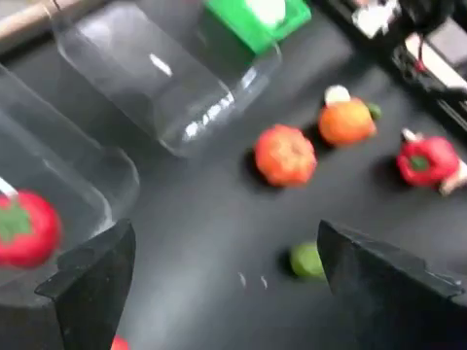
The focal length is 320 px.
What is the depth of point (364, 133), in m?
0.470
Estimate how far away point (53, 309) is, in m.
0.057
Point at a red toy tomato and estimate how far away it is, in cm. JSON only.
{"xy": [15, 225], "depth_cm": 26.3}
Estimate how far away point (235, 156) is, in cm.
44.2
